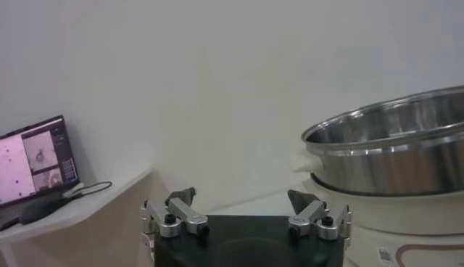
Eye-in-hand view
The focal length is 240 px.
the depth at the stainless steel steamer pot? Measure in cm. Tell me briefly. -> Roughly 26.8cm from the viewpoint.
